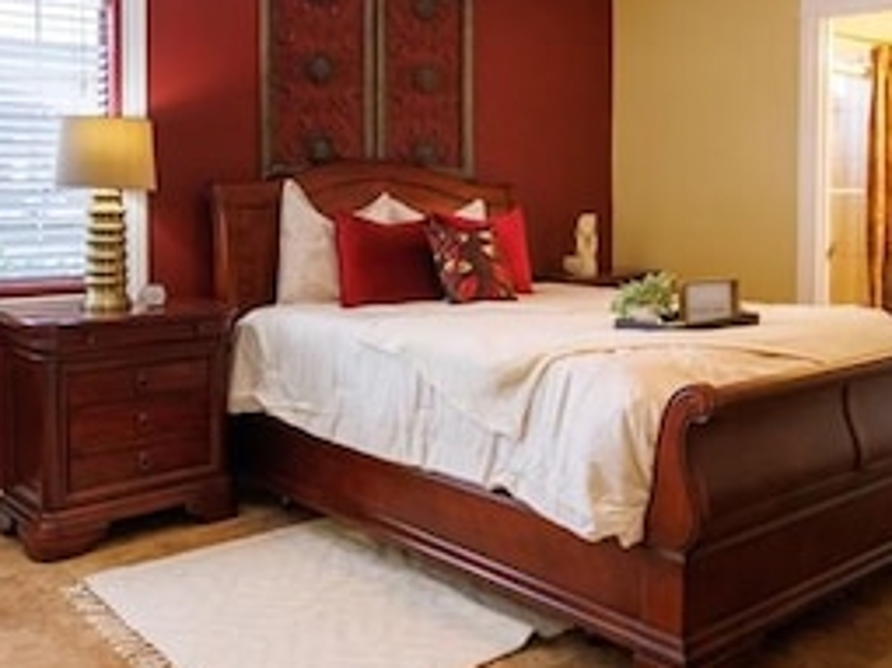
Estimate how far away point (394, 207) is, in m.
4.36
